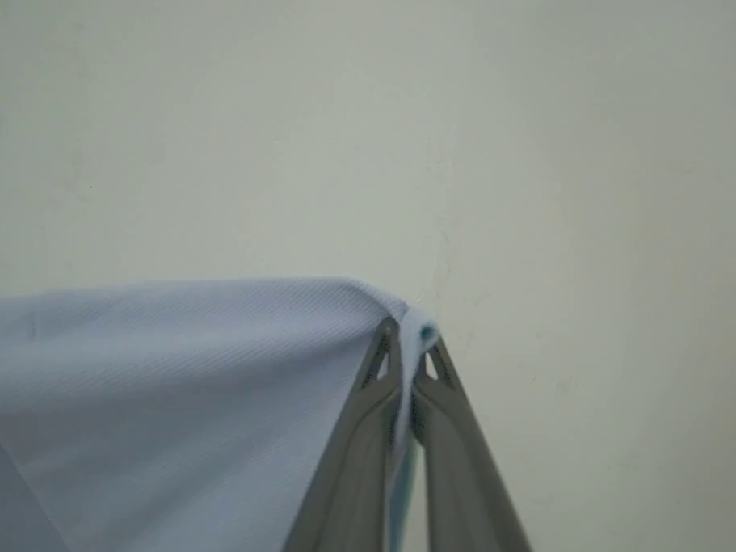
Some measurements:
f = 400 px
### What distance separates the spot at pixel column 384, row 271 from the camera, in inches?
roughly 11.0 in

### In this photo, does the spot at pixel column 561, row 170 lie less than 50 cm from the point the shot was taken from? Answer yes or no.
yes

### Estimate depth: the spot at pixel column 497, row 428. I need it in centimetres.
roughly 30.1 cm

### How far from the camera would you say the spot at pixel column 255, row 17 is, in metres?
roughly 0.250 m

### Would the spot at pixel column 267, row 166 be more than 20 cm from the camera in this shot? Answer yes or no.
yes

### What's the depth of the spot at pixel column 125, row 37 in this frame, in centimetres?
roughly 25.3 cm

